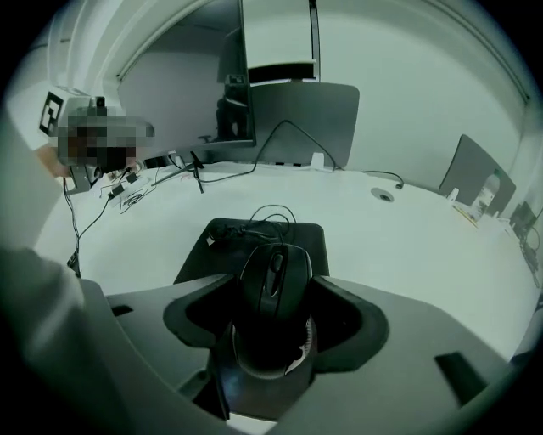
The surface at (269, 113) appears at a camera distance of 30.9cm.
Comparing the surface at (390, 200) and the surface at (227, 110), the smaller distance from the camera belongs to the surface at (227, 110).
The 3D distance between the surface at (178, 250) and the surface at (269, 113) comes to 40.1cm.
